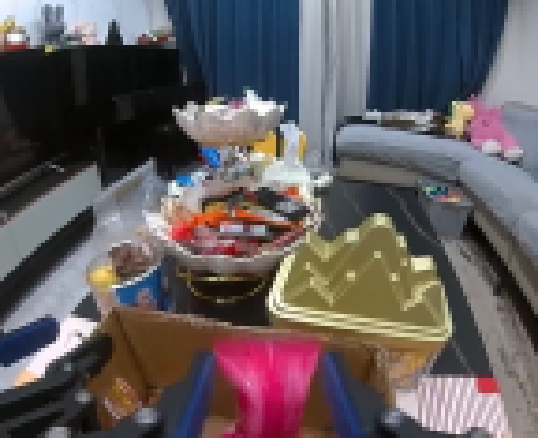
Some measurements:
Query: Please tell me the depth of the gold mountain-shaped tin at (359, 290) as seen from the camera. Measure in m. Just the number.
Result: 0.29
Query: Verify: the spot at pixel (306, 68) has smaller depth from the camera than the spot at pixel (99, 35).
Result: nope
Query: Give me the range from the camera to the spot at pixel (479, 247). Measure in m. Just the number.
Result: 1.37
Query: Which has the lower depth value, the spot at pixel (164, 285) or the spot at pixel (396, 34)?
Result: spot at pixel (164, 285)
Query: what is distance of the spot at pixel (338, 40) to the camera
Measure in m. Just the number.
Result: 2.14
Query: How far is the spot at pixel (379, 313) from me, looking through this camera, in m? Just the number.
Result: 0.28
